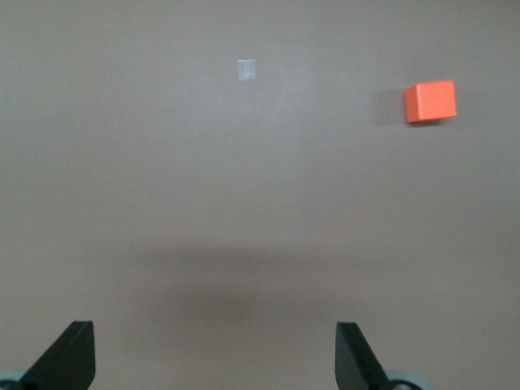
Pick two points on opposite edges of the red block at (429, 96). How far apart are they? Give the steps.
Physical size: about 4.8 cm
Edge pixels: (428, 82), (432, 119)
Size in pixels = sqrt((432 - 428)^2 + (119 - 82)^2) = 37 px
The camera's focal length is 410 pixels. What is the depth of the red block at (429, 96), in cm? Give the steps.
Distance = focal length * physical size / size in pixels = 410 * 4.8 / 37 = 53.2 cm
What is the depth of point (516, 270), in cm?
59.4
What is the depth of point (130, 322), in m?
0.623
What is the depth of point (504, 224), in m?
0.591
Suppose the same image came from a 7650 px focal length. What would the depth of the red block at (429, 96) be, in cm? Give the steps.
Distance = focal length * physical size / size in pixels = 7650 * 4.8 / 37 = 992.4 cm
